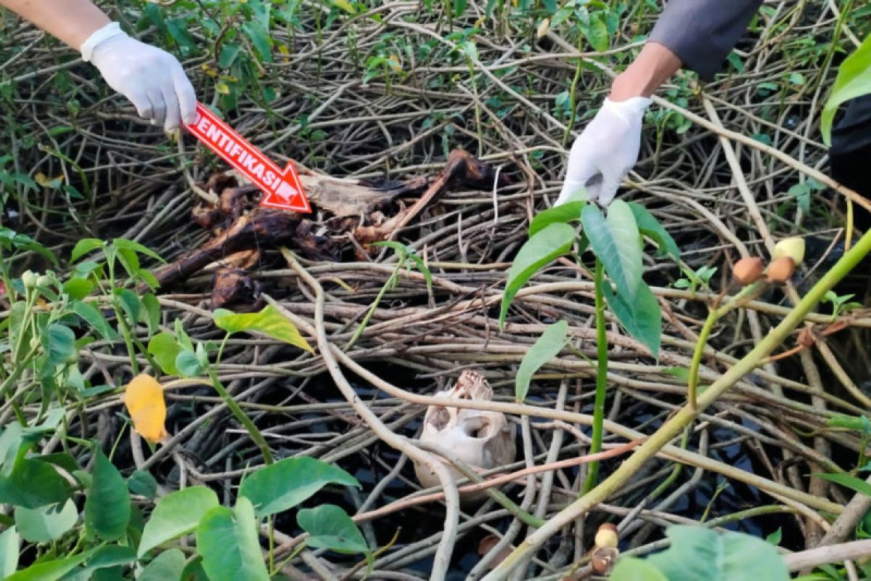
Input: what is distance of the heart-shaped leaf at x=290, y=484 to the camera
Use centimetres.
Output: The heart-shaped leaf at x=290, y=484 sits about 100.8 cm away.
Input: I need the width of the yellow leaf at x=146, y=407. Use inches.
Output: My estimate is 1.7 in.
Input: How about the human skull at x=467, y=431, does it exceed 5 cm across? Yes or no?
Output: Yes.
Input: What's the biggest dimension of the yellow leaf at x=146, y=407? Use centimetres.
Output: close to 7.9 cm
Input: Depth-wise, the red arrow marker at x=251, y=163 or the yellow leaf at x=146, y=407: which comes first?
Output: Should be the yellow leaf.
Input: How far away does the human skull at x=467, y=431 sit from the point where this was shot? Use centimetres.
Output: It's roughly 139.9 cm from the lens.
